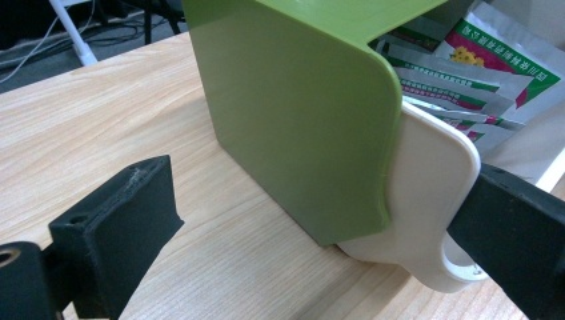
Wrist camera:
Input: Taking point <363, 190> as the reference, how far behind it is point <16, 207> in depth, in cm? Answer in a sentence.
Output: How much farther point <16, 207> is than point <363, 190> from the camera: 8.9 cm.
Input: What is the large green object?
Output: It looks like the green casing of a storage box with a white drawer.
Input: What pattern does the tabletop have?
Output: Light wood grain
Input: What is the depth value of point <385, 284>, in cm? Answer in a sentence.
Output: The depth at point <385, 284> is 16.2 cm.
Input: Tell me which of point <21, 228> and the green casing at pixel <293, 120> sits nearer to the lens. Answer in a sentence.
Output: Of point <21, 228> and the green casing at pixel <293, 120>, nearest the camera position is the green casing at pixel <293, 120>.
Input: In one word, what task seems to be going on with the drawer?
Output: Opening
